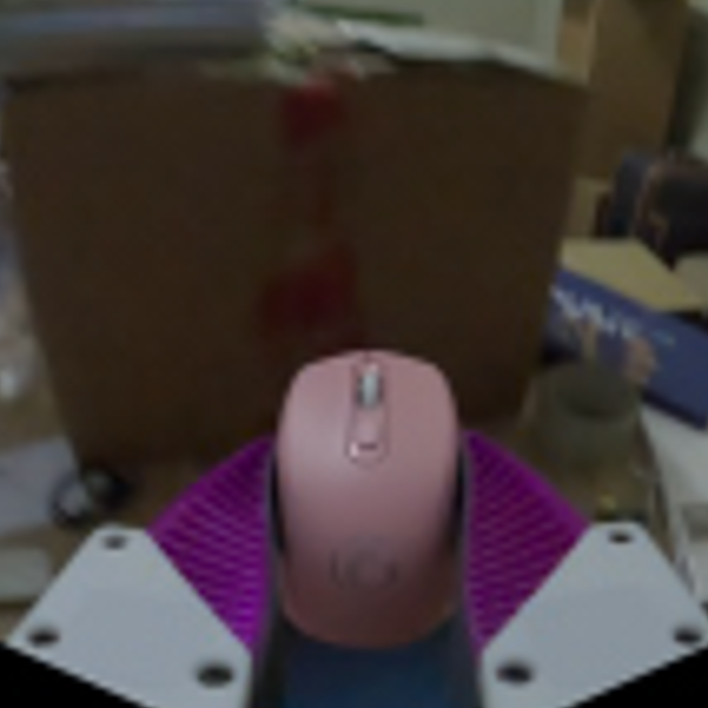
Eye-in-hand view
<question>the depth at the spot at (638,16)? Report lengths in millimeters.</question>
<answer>About 1555 millimeters.</answer>
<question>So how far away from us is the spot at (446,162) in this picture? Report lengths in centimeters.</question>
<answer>Estimated at 37.0 centimeters.</answer>
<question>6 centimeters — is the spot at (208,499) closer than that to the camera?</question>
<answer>No.</answer>
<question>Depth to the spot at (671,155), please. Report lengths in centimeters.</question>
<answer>It's about 159.5 centimeters away.</answer>
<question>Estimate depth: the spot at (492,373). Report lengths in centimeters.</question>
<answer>50.6 centimeters from the camera.</answer>
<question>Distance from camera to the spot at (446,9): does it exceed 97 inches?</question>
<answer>Yes.</answer>
